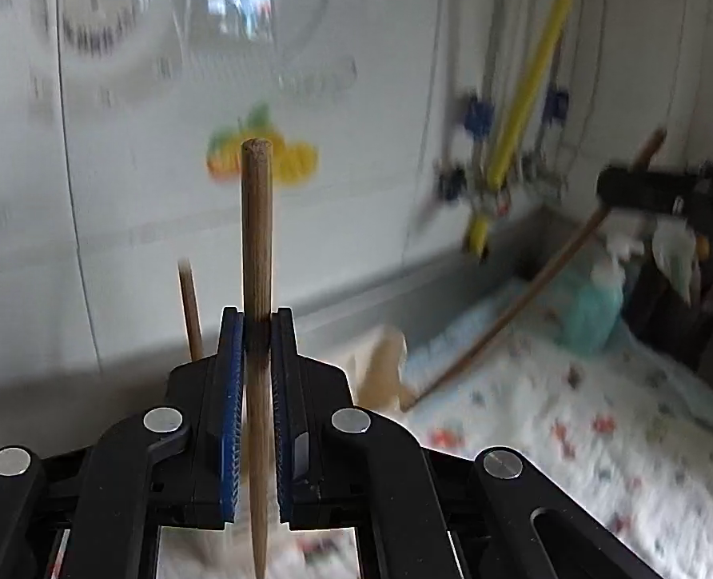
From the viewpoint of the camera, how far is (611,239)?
577 mm

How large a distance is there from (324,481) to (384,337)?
1.067 ft

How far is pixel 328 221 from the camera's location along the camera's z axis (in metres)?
0.438

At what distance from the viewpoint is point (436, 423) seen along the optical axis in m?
0.509

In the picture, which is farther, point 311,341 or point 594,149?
point 594,149

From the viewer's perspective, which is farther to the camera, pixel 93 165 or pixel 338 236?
pixel 338 236

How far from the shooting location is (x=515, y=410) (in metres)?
0.532

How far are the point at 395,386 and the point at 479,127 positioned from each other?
0.859 ft

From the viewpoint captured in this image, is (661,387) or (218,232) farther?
(661,387)

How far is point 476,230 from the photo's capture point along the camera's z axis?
59.9cm

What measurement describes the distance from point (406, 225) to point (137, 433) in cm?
46.1

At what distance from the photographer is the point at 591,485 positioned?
17.65 inches

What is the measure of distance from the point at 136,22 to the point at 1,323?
0.228m

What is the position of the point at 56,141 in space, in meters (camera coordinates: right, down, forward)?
(-0.180, -0.085, 0.248)

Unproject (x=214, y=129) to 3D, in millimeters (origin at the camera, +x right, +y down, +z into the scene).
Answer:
(-97, -110, 317)

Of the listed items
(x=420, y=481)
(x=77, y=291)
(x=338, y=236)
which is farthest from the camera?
(x=338, y=236)

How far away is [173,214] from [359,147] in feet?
0.571

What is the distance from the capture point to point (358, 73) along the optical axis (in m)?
0.375

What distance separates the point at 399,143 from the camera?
44.8 cm

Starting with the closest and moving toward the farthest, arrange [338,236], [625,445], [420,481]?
[420,481]
[338,236]
[625,445]

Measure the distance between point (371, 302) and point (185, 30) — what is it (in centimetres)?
31.5

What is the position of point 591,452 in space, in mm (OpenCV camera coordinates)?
(267, 188, 486)

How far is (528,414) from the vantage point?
20.82 inches
